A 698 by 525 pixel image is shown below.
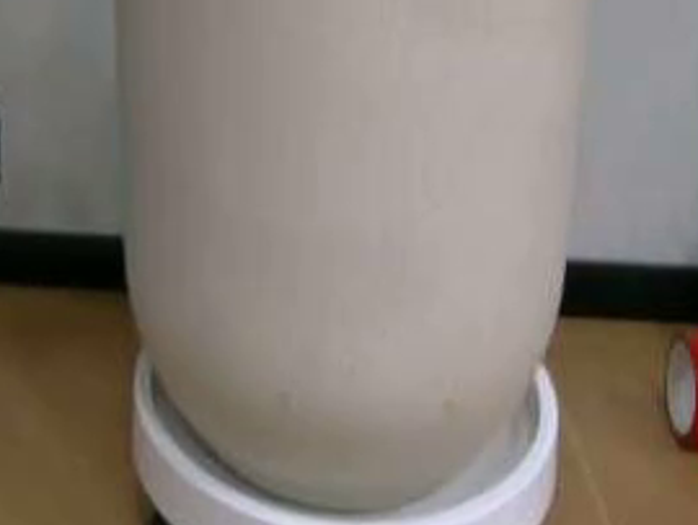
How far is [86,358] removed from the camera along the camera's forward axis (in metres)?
1.02

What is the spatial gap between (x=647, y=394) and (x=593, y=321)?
0.14 meters

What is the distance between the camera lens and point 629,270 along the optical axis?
3.799ft

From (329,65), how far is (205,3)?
0.312 feet

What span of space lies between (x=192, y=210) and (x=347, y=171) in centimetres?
12.4

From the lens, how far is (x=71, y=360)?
1.02 m

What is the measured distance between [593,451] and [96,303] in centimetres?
64.5

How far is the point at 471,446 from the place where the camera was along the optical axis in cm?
67.5

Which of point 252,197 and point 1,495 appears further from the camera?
point 1,495

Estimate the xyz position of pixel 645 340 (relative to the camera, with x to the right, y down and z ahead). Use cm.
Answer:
(38.3, 7.3, 114.7)

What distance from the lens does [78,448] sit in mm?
886

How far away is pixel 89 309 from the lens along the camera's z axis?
112.4 centimetres

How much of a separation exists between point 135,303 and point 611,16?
2.264 ft

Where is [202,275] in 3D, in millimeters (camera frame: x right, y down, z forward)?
(-111, 7, 622)

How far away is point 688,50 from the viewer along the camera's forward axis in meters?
1.10

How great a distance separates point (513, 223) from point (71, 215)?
731mm

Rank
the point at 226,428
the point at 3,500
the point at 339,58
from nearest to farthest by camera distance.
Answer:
1. the point at 339,58
2. the point at 226,428
3. the point at 3,500

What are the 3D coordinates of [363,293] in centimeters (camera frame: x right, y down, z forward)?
(0.8, 1.5, 59.3)

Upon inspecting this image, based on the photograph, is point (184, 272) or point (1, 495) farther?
point (1, 495)

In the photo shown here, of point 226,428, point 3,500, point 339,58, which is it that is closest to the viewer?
point 339,58

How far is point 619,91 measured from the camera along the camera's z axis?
110.5 cm

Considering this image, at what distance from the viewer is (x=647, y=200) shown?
114.4 centimetres
